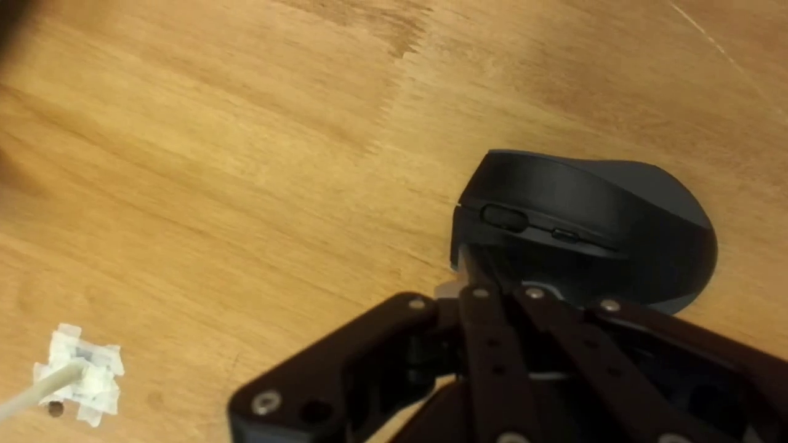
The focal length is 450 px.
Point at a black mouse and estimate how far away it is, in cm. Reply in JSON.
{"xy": [598, 228], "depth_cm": 16.2}
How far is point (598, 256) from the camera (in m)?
0.163
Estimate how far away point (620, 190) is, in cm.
16.3
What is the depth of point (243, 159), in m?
0.215
